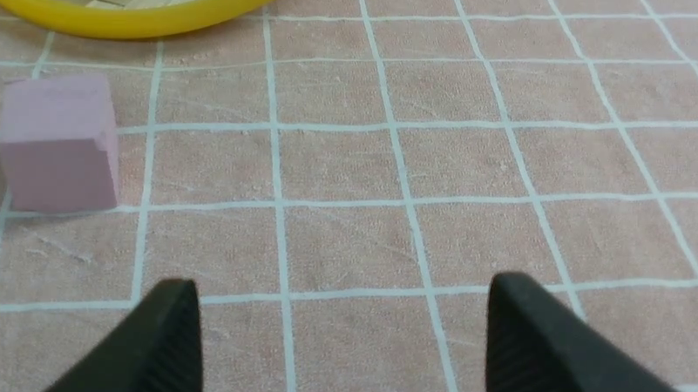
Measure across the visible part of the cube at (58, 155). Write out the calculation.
True size ≈ 4.7 cm
Edge pixels: (52, 78), (64, 212)
Apparent size = √((64 - 52)² + (212 - 78)²) = 135 px
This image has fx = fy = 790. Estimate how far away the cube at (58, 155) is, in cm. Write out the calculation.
Distance = focal length × true size / apparent size = 790 × 4.7 / 135 = 27.5 cm
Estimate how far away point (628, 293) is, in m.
0.262
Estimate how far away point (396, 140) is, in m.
0.311
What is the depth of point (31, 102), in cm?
26.8
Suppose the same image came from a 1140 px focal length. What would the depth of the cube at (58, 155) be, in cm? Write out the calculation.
Distance = focal length × true size / apparent size = 1140 × 4.7 / 135 = 39.7 cm
